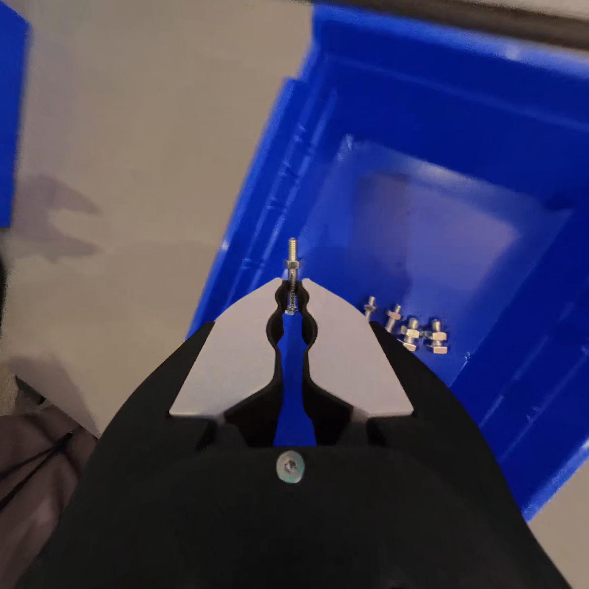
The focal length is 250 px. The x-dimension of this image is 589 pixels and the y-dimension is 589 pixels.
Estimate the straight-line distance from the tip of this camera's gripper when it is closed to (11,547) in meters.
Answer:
0.49

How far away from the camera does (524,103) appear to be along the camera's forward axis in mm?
124

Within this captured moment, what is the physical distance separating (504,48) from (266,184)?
0.415ft

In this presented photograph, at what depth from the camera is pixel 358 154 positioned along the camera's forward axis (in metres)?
0.22

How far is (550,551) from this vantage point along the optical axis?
21.8 cm

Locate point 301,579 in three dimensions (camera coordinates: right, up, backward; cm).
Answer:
(0.1, -4.3, -3.8)

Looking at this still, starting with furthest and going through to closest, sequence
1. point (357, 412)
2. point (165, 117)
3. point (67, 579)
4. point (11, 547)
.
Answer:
point (11, 547), point (165, 117), point (357, 412), point (67, 579)

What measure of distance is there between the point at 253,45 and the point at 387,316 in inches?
11.36

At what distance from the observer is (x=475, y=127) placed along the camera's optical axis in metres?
0.15

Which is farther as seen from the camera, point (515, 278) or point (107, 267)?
point (107, 267)

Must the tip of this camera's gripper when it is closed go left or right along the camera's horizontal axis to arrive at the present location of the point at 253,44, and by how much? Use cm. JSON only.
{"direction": "left", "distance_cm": 3.8}

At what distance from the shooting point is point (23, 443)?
1.279ft

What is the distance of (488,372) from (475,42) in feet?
0.65

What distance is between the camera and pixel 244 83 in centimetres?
24.4

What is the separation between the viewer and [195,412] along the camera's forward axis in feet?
0.21

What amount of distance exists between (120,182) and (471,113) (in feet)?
1.16

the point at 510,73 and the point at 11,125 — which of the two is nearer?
the point at 510,73

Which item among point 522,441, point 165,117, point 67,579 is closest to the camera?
point 67,579

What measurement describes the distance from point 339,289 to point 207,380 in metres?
0.18

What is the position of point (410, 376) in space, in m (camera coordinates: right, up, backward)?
(0.035, -0.025, -0.074)

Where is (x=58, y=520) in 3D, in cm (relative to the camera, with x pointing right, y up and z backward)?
(-31.1, -29.7, -32.5)

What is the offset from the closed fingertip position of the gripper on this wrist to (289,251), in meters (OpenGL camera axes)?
(-0.001, 0.017, 0.014)

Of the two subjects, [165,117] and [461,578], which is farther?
[165,117]

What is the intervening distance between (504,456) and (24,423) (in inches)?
25.65

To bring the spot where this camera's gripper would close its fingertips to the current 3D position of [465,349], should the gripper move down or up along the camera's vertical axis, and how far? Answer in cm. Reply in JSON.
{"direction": "down", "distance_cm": 5.3}

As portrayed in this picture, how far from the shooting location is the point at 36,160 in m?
0.34

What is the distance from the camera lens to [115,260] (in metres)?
0.32
